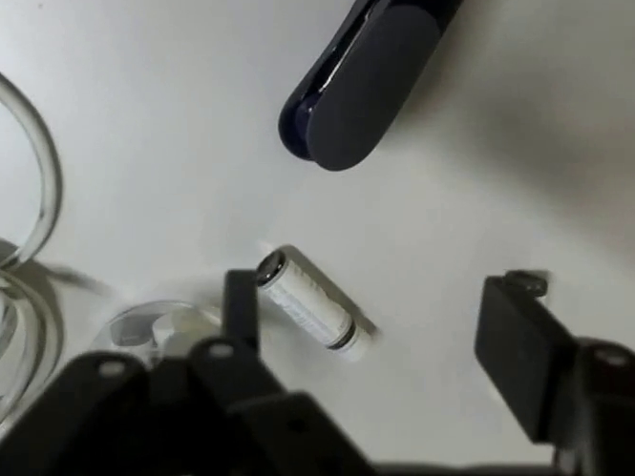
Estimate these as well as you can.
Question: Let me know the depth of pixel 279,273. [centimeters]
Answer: 38.7 centimeters

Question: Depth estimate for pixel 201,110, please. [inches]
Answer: 14.4 inches

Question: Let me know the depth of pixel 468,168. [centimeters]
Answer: 40.3 centimeters

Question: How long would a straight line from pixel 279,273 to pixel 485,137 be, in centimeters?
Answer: 13.6 centimeters

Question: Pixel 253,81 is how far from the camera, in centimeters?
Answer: 36.5 centimeters

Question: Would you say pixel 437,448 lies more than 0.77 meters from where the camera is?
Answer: nope

